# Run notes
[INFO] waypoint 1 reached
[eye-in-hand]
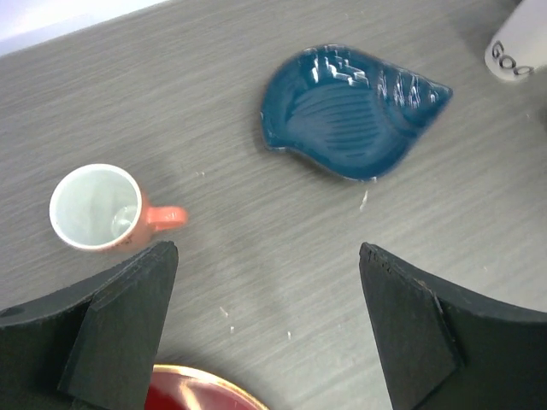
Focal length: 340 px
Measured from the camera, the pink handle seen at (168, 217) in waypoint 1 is 27.7 centimetres away.
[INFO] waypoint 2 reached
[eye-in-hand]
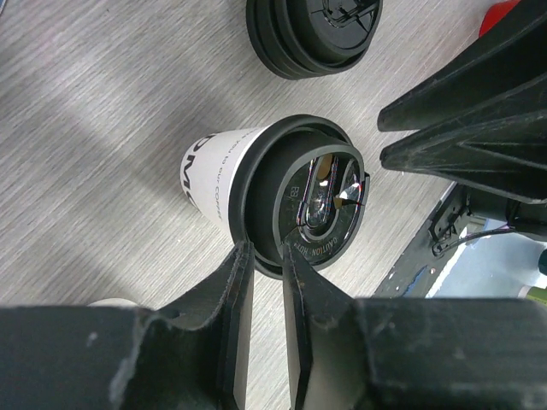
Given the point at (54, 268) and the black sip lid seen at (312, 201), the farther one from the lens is the point at (54, 268).
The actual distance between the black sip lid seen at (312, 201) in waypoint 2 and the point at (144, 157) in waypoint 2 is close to 13.4 centimetres.
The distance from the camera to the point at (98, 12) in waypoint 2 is 20.2 centimetres.
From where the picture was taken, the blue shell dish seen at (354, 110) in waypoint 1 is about 37.3 centimetres away.
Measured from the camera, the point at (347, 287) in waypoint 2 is 39.6 centimetres away.
